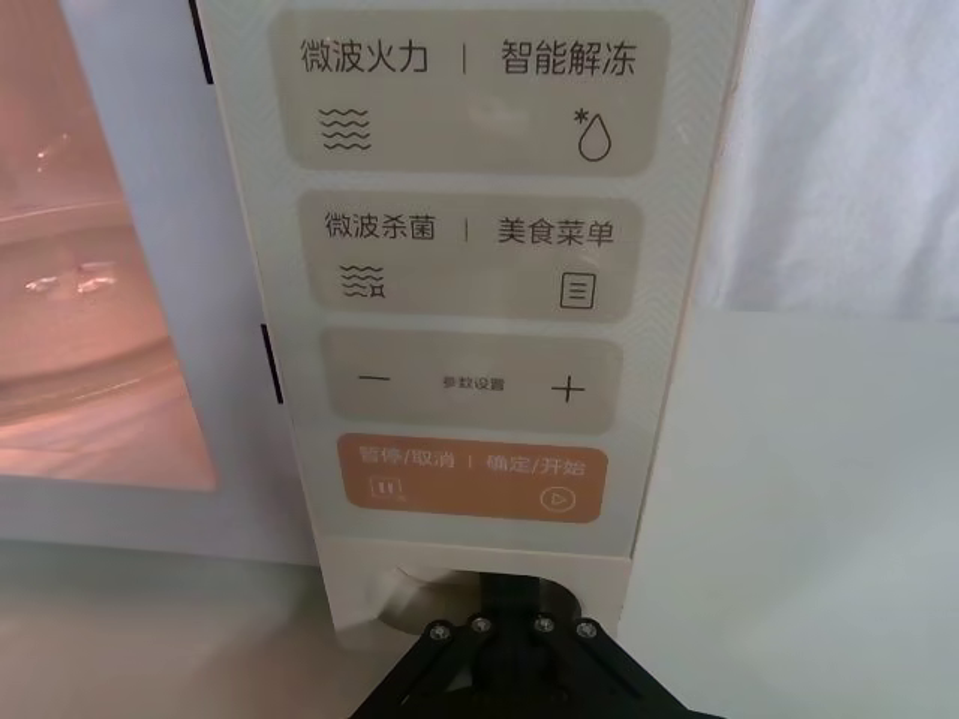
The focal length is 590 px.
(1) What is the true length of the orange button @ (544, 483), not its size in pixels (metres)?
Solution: 0.059 m
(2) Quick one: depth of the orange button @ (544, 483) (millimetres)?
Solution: 131 mm
